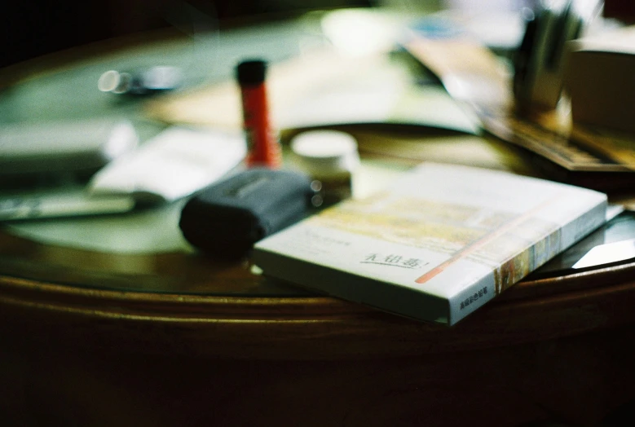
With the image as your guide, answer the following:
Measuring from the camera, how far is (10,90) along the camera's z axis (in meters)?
1.34

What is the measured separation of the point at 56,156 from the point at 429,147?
540 mm

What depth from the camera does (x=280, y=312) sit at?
497 mm

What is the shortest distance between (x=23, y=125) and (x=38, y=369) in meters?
0.59

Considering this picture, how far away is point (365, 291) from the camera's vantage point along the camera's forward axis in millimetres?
475

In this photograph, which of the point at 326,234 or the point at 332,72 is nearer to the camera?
the point at 326,234

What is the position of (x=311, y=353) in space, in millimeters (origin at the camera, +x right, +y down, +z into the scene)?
(-5, 119, 493)

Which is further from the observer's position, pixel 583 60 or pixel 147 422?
pixel 583 60

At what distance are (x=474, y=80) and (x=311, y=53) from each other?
1.68 feet

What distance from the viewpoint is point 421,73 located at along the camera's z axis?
1250 mm

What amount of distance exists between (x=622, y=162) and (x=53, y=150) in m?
0.75

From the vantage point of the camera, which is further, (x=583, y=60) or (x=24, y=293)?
(x=583, y=60)

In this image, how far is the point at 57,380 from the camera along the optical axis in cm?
57

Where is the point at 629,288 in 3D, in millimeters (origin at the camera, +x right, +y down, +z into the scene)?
(276, 67, 512)

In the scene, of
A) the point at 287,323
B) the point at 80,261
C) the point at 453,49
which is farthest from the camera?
the point at 453,49

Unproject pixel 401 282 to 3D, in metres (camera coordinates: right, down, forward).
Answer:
(0.07, 0.05, 0.45)

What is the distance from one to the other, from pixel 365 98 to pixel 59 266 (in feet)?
2.20

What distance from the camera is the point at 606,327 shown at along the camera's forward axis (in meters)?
0.52

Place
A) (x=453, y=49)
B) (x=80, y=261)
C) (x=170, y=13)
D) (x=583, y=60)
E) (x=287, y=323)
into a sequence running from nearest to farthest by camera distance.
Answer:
(x=287, y=323) → (x=80, y=261) → (x=583, y=60) → (x=453, y=49) → (x=170, y=13)

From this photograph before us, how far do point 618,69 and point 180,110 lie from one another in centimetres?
73

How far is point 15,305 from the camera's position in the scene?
551mm

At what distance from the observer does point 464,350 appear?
0.50m

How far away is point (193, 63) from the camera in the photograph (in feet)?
4.85
